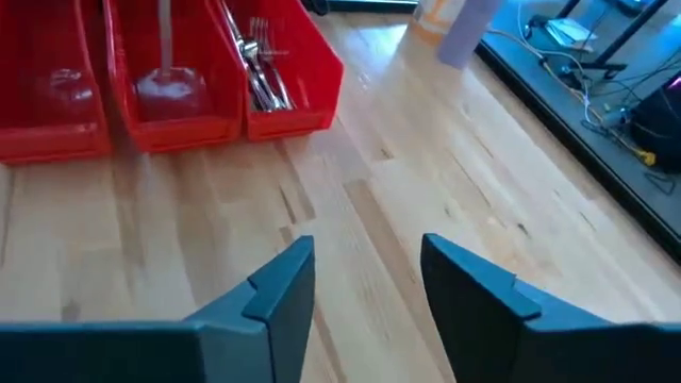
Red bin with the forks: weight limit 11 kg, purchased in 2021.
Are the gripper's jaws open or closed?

Open

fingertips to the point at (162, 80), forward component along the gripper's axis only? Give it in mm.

334 millimeters.

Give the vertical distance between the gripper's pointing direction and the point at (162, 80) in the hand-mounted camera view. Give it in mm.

Up: 39 millimeters.

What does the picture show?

A dark gripper is over a wooden table with red bins, some holding utensils, and a dark surface with cables to the right.

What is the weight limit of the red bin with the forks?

11 kg

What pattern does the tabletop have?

It has a wood grain pattern made of light and darker brown strips.

